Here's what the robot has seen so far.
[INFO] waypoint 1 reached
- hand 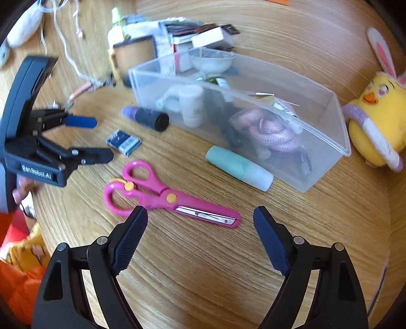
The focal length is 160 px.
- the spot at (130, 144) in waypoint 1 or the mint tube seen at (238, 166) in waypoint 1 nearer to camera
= mint tube seen at (238, 166) in waypoint 1
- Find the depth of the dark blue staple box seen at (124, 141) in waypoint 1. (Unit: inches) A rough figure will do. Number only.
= 7
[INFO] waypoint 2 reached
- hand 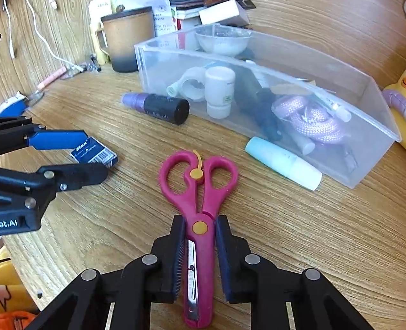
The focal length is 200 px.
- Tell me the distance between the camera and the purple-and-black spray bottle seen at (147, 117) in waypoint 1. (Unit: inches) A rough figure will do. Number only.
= 7
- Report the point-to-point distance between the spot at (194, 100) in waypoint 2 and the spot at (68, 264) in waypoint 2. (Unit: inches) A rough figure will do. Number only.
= 7
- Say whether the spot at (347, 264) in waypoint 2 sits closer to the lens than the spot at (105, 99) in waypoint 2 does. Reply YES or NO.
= YES.
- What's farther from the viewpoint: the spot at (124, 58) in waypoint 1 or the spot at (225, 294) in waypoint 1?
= spot at (124, 58) in waypoint 1
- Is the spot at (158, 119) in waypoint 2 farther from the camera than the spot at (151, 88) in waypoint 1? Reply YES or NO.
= YES.
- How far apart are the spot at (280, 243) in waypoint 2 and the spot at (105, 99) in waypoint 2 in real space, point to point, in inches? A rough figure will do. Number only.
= 11
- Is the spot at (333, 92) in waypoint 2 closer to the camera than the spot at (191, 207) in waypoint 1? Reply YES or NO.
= NO.
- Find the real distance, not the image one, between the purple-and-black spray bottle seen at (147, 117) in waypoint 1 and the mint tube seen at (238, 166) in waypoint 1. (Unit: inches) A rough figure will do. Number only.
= 5
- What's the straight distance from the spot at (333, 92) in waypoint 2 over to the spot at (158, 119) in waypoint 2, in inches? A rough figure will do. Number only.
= 10
